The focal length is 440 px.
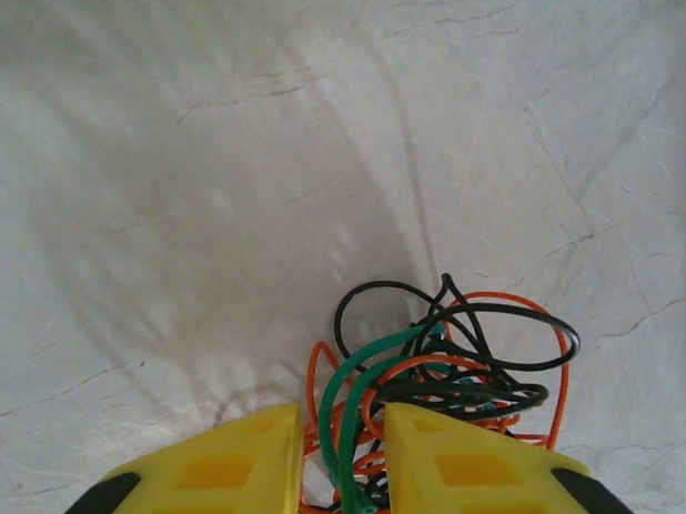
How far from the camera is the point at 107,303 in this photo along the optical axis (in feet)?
0.340

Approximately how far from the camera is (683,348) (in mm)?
203

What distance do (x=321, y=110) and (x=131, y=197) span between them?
5.2 centimetres

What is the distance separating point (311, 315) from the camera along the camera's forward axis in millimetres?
125

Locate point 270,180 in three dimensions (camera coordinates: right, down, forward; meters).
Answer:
(-0.019, -0.020, 0.113)

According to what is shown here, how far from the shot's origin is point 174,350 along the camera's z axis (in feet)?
0.367

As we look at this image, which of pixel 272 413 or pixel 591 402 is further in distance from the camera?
pixel 591 402

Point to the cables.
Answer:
(457, 361)

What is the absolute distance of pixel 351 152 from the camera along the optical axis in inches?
4.74

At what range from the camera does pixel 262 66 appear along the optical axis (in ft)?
0.351

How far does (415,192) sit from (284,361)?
6.3cm

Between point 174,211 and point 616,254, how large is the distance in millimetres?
163

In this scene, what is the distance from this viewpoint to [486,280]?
0.148 m

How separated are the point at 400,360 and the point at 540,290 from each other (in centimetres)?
7.4

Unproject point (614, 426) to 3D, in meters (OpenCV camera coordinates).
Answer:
(0.122, 0.076, 0.194)

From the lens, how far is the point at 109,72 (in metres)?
0.095

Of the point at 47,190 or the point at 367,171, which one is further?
the point at 367,171

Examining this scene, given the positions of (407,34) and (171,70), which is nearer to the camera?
(171,70)
